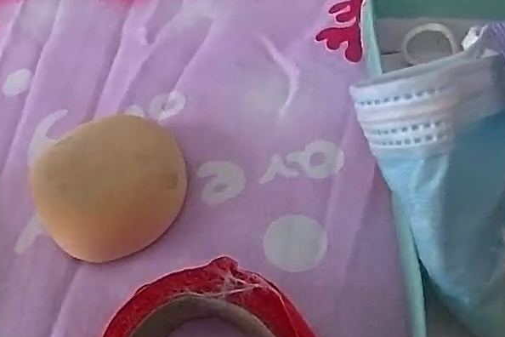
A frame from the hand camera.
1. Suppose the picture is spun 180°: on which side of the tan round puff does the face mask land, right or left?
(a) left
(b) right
(a)
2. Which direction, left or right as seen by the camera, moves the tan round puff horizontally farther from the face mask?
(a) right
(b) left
(b)
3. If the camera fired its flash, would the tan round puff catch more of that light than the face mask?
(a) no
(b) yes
(a)
